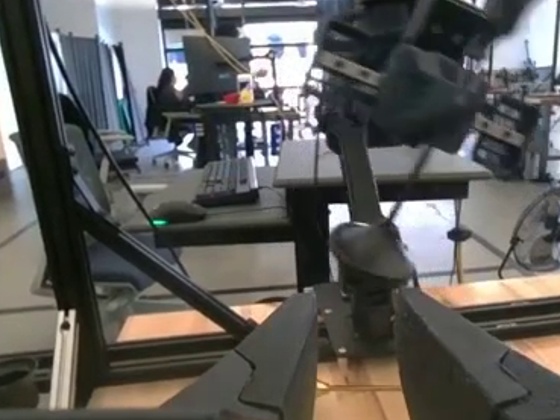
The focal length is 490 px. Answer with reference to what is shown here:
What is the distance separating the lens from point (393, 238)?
60.3cm

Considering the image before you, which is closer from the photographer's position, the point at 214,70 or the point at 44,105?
the point at 44,105

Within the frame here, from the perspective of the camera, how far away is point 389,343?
619 mm

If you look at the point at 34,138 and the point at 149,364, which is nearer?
the point at 34,138

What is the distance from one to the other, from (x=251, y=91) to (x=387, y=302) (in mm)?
3223

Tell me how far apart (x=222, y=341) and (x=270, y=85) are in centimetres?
322.7

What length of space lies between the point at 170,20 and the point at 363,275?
4.96 m

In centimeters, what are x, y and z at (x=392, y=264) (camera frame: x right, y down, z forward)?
(13.9, 6.7, 59.1)

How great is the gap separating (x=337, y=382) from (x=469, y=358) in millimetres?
538

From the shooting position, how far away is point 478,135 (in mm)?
382

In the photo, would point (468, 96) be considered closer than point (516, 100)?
Yes

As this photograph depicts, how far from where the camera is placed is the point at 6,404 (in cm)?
28.2

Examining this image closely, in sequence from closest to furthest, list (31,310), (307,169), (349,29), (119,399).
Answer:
(349,29) → (119,399) → (307,169) → (31,310)

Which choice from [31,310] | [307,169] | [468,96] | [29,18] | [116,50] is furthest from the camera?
[116,50]

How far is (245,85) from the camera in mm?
3698

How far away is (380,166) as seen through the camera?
109.3cm

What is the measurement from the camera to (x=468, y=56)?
0.38 meters

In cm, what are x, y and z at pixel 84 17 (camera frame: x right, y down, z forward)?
(-193.7, -192.0, 506.5)

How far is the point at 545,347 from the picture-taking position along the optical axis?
1.993 ft

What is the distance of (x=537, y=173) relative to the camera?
4.21 metres

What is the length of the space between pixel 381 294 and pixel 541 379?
577 mm

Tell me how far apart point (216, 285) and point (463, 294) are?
2.15 m

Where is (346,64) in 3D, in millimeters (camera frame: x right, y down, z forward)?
(52, -111, 374)
